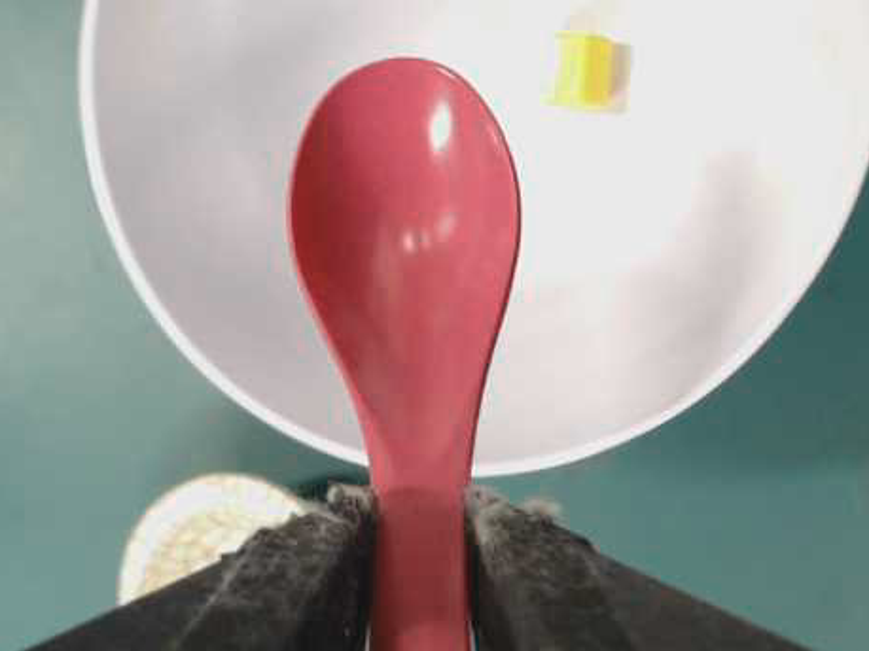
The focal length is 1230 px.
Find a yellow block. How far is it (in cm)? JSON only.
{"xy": [585, 55], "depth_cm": 25.4}
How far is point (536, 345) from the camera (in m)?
0.265
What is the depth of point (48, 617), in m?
0.343
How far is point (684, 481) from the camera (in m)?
0.289
